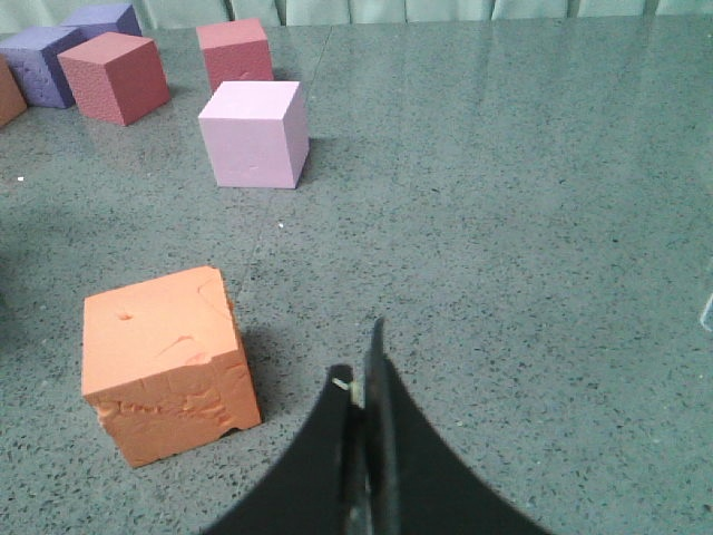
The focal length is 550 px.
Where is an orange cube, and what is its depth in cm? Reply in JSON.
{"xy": [168, 361], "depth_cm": 23.1}
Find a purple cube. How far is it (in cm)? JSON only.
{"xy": [45, 61], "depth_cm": 52.0}
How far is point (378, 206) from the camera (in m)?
0.402
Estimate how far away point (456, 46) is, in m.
0.617
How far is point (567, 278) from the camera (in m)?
0.337
